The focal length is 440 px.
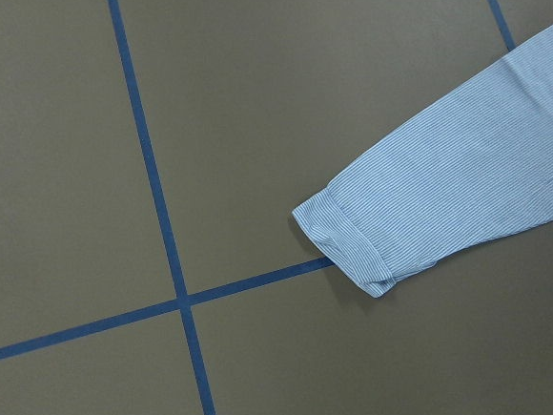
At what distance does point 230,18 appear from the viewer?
0.465 m

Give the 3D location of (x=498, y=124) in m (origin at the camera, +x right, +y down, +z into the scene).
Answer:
(0.230, -0.086, 0.458)

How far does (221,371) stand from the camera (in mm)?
406

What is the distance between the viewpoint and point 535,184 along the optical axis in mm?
448

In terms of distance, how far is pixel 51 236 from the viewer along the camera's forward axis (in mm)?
419

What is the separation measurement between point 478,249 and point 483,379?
0.398 ft

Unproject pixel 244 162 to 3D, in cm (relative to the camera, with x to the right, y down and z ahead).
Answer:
(-3.2, -4.4, 43.9)

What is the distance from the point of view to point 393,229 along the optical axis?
0.427m

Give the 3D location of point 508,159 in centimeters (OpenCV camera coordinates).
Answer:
(23.8, -4.9, 45.2)

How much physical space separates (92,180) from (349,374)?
30.4 cm

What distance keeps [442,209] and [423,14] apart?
0.214 metres

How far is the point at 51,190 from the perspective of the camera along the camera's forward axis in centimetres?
42.7

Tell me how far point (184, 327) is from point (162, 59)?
0.268 metres

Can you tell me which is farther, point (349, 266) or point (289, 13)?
point (289, 13)

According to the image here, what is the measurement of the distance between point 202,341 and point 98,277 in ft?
0.373

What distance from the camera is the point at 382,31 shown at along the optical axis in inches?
18.51

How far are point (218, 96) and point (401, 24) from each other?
0.212 metres

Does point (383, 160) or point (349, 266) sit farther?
point (383, 160)

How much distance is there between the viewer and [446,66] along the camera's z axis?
46.7 cm

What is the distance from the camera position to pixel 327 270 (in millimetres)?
425

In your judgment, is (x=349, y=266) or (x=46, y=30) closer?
(x=349, y=266)
